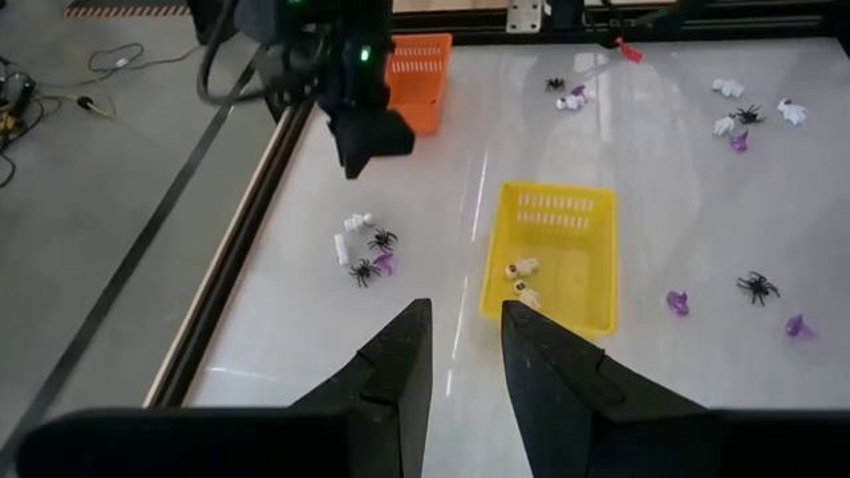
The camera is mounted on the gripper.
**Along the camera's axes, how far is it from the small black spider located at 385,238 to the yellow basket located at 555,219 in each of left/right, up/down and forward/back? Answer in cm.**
18.5 centimeters to the right, then 2.0 centimeters up, then 3.1 centimeters back

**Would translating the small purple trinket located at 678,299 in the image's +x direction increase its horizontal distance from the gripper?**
yes

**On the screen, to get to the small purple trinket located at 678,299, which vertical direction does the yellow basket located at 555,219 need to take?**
down

